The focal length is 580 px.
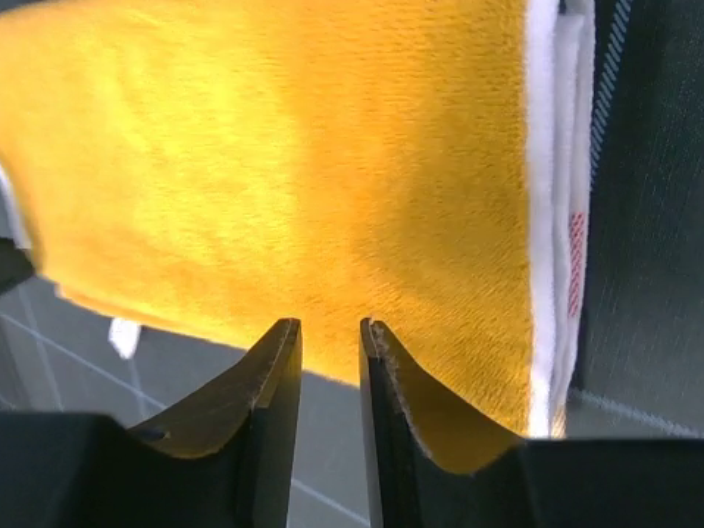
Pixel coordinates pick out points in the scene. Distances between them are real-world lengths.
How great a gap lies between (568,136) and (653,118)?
0.074ft

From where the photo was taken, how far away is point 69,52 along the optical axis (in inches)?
7.59

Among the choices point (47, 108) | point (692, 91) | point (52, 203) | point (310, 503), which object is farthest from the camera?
point (310, 503)

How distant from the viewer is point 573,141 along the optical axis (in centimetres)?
13.0

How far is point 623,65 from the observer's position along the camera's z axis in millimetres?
129

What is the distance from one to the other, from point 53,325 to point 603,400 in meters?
0.329

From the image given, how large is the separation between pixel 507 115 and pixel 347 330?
0.085 meters

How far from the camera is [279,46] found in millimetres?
149

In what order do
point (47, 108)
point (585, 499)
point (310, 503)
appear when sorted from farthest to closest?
point (310, 503), point (47, 108), point (585, 499)

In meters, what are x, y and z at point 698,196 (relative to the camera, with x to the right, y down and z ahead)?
(0.079, -0.015, 0.132)

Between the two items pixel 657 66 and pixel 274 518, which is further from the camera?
pixel 657 66

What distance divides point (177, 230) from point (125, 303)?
5.7 centimetres

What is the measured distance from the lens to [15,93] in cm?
22.1

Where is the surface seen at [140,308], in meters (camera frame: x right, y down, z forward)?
(-0.089, 0.018, 0.238)

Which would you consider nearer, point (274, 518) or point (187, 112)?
point (274, 518)

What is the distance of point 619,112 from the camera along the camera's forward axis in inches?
5.27

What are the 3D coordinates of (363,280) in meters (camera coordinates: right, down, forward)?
(0.003, 0.005, 0.172)

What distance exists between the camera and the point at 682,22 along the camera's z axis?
120 millimetres

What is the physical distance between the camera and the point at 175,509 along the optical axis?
1.98 inches

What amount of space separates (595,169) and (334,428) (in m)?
0.153

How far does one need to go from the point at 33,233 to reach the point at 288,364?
0.207 meters

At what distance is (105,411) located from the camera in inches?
14.69

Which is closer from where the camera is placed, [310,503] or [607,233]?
[607,233]
